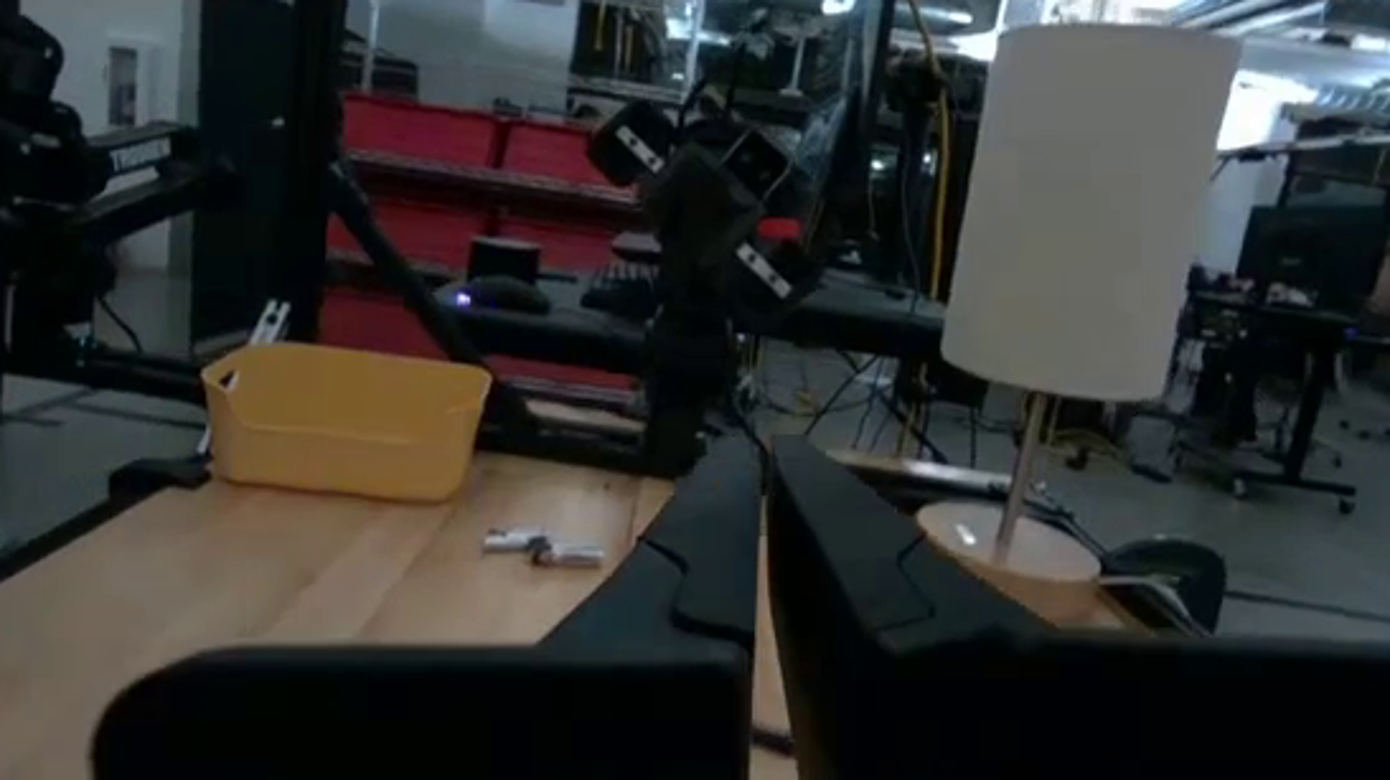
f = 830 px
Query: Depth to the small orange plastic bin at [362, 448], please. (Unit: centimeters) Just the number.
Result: 59.2
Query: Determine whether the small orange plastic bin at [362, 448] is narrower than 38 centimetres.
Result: Yes.
